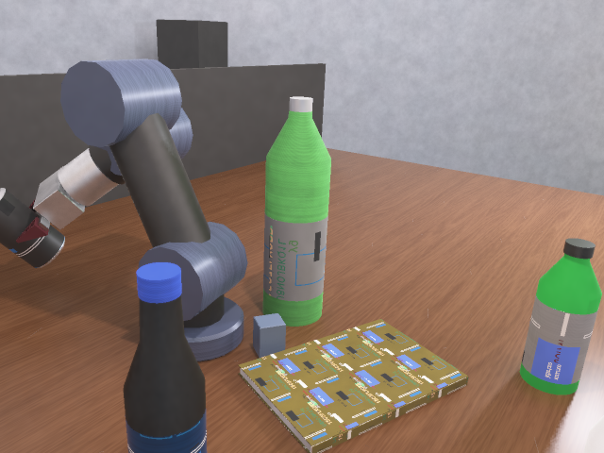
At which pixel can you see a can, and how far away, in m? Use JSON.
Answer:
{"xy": [11, 224], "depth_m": 0.762}

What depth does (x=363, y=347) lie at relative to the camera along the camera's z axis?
68.5 centimetres

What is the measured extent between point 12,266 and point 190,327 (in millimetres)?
421

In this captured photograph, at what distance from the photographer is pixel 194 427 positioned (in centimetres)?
39.0

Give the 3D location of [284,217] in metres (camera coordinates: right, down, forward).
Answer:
(-0.023, -0.012, 0.699)

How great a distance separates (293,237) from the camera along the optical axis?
70.5 centimetres

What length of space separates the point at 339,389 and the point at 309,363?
0.058m

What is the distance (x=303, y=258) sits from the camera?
0.717m

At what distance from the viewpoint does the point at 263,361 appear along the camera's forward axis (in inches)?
25.40

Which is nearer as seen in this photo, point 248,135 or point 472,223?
point 472,223

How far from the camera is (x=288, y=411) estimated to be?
22.12 inches

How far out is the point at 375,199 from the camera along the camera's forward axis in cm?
135.9

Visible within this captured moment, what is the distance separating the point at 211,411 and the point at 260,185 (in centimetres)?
91.8

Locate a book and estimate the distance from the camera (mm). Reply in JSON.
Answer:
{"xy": [349, 383], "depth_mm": 613}

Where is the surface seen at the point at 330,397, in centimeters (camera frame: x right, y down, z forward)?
(3.2, 18.9, 58.8)

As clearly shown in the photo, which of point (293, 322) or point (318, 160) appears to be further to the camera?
point (293, 322)

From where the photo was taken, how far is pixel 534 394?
0.633 meters

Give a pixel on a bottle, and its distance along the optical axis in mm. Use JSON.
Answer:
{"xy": [562, 322], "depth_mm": 605}

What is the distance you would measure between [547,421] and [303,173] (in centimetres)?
39.7

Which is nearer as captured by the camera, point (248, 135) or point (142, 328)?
point (142, 328)
